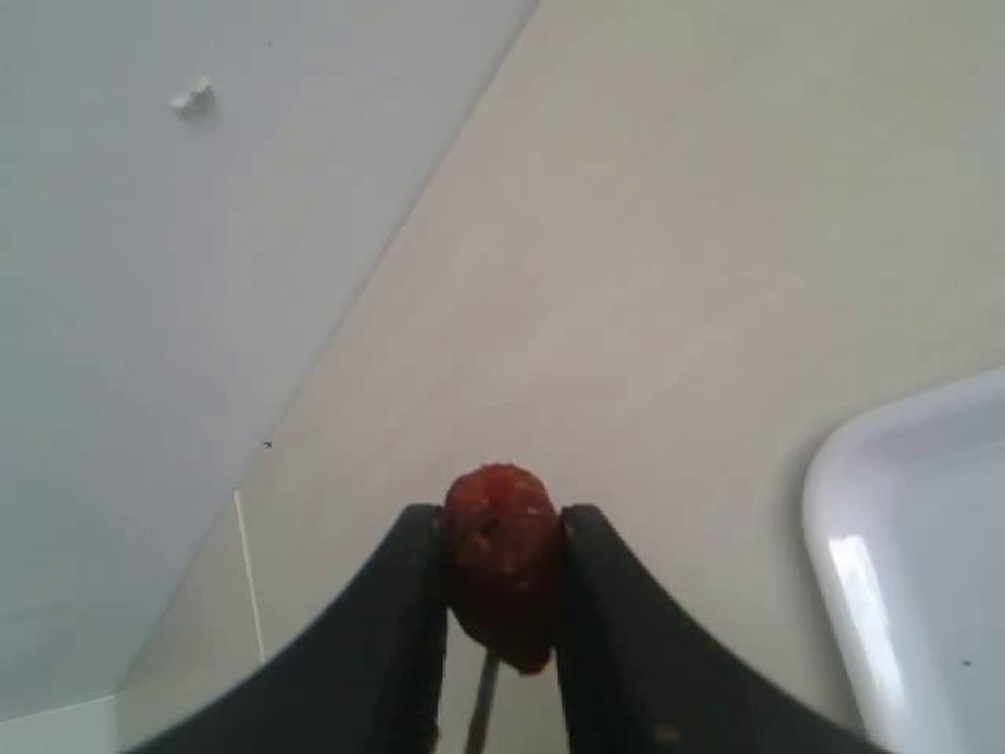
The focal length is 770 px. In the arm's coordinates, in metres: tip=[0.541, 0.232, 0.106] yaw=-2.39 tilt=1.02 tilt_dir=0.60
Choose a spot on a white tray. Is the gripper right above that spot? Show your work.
White tray: at (905, 486)
Spot straight below the gripper: (931, 427)
Offset right in the picture ≈ -0.005 m
Offset up in the picture ≈ -0.017 m
Picture right, in the arm's axes = (cos(yaw), sin(yaw)) = (cos(-2.39), sin(-2.39)) = (-0.731, -0.683)
Picture up, in the arm's axes = (-sin(yaw), cos(yaw)) = (0.683, -0.731)
Move = offset right · picture right + offset up · picture up = -0.005 · (-0.731, -0.683) + (-0.017) · (0.683, -0.731) = (-0.008, 0.016) m
Goal = tip + move = (0.541, 0.232) + (-0.008, 0.016) = (0.533, 0.248) m
Length of the move = √((-0.008)² + 0.016²) = 0.018 m
Lined up (within 0.02 m)? 0.018 < 0.02, so yes
